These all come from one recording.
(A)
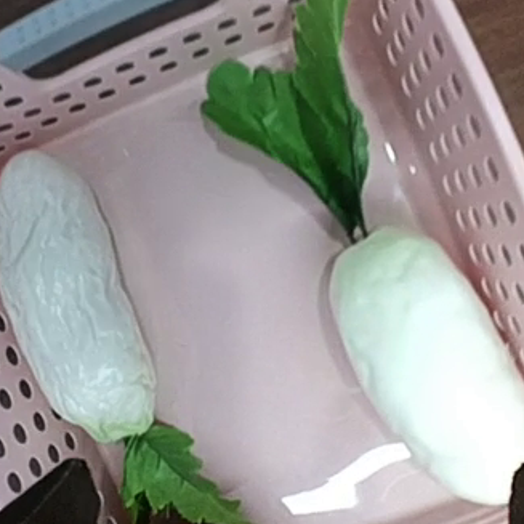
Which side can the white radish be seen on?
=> right
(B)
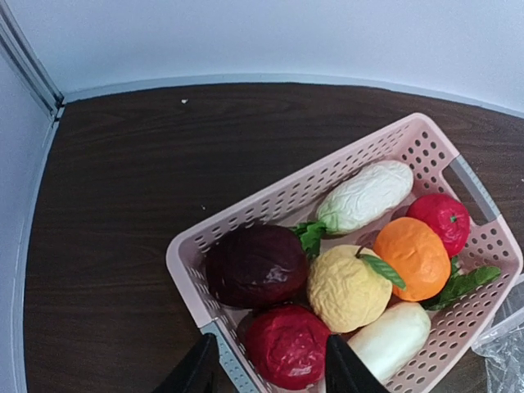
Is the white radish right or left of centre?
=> right
